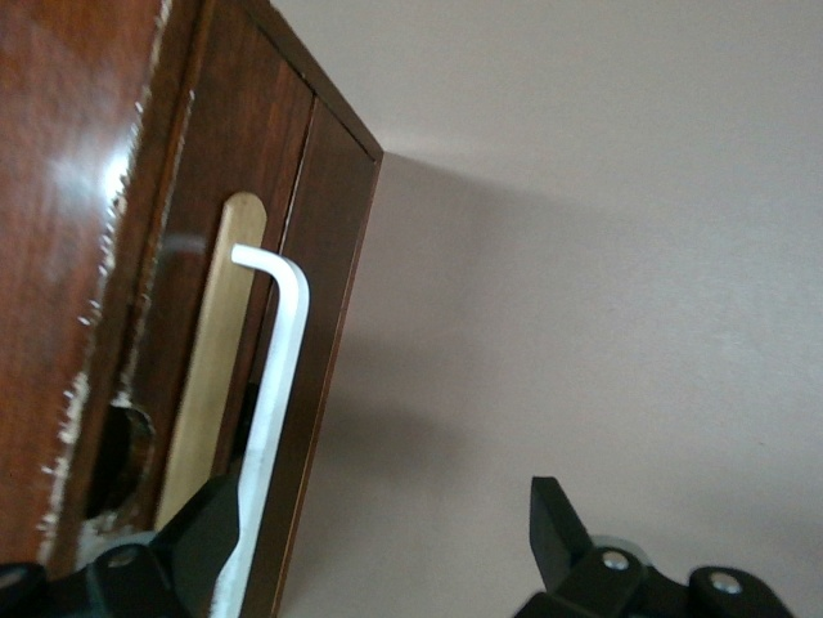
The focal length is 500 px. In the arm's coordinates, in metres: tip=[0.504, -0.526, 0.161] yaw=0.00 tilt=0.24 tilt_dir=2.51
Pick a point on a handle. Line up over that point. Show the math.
Handle: pixel (277, 388)
Spot straight below the gripper: (452, 421)
Offset right in the image ≈ -0.044 m
Offset up in the image ≈ 0.036 m
Image right, in the arm's axes = (cos(yaw), sin(yaw)) = (cos(0.00), sin(0.00)) = (1.000, 0.000)
Image up, in the arm's axes = (-sin(yaw), cos(yaw)) = (0.000, 1.000)
Move = offset right · image right + offset up · image up = -0.044 · (1.000, 0.000) + 0.036 · (0.000, 1.000) = (-0.044, 0.036) m
Goal = tip + move = (0.504, -0.526) + (-0.044, 0.036) = (0.460, -0.490) m
Distance to move = √((-0.044)² + 0.036²) = 0.057 m
Lined up before moving (within 0.02 m)? 0.057 ≥ 0.02, so no
